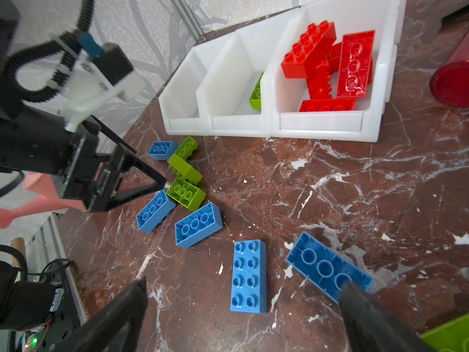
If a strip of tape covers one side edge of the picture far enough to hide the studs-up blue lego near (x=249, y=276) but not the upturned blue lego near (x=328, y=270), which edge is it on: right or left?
left
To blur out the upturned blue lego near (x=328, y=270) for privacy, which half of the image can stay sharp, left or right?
left
